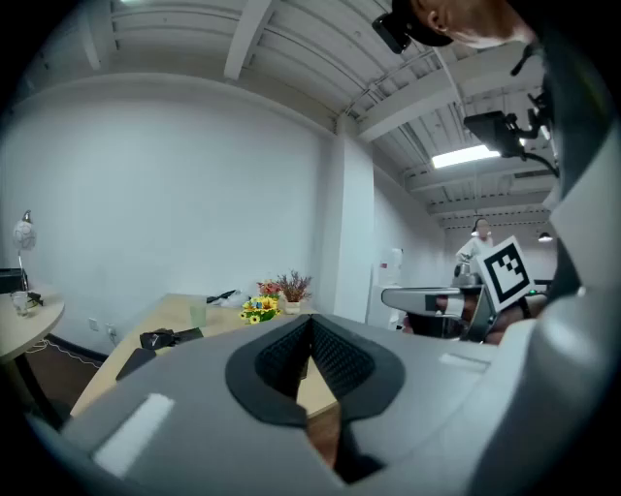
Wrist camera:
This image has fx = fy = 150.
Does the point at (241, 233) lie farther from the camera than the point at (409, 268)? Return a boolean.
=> False
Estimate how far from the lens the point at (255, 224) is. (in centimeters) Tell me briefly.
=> Roughly 114 cm from the viewpoint.
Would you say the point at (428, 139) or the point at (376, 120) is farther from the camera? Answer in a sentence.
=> The farther one is the point at (428, 139).
